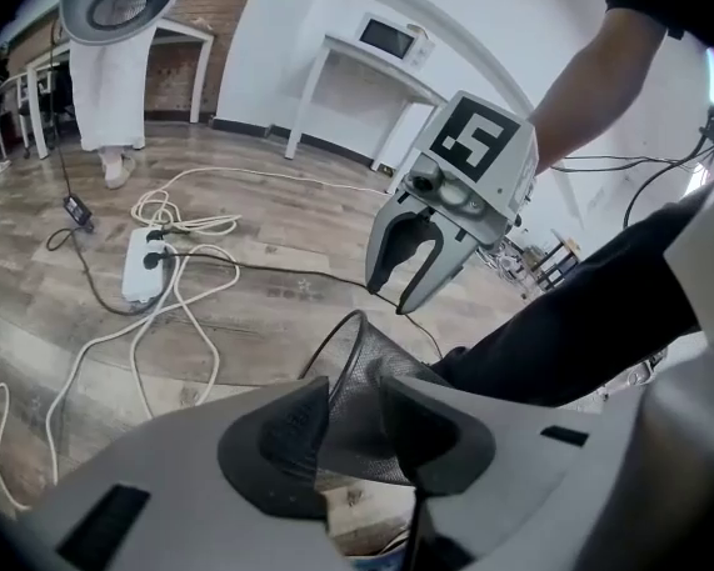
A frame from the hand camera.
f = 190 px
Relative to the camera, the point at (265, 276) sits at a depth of 451mm.
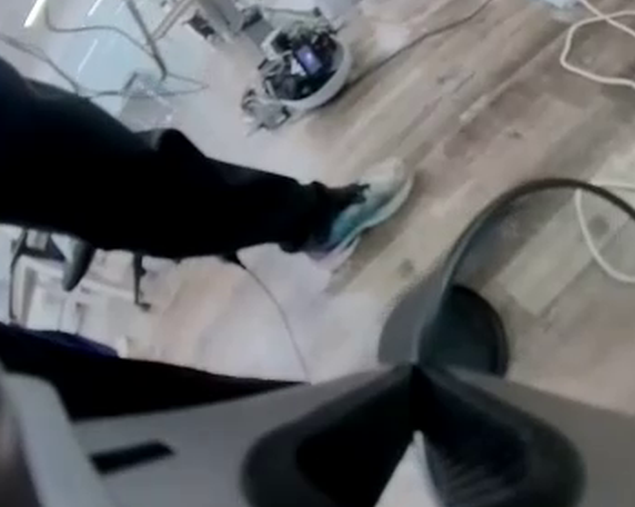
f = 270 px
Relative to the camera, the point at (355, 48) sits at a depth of 926mm.
